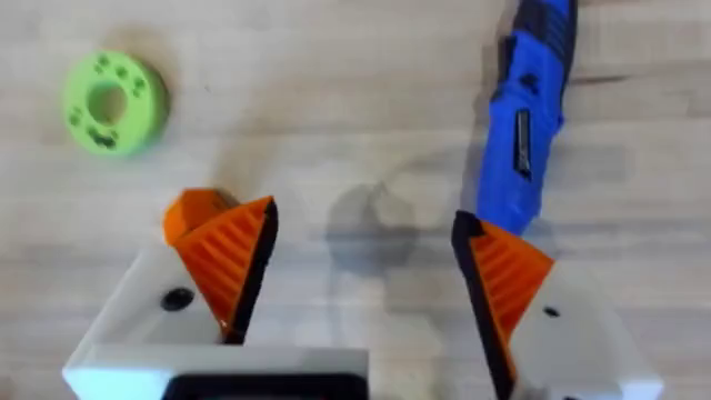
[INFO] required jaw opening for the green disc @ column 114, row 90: 9 cm
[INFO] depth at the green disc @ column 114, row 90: 37 cm
